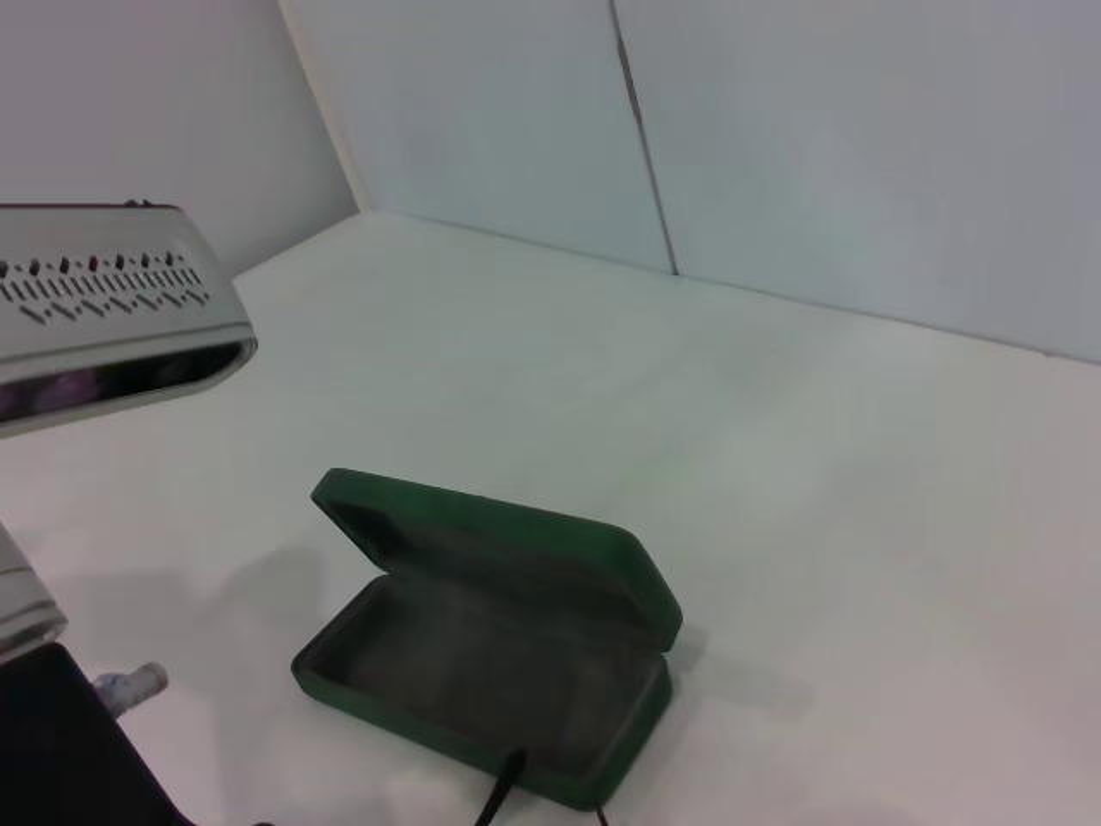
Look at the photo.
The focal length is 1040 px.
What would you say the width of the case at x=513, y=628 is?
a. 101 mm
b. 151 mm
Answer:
a. 101 mm
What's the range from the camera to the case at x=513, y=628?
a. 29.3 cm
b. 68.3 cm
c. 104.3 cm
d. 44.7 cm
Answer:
d. 44.7 cm
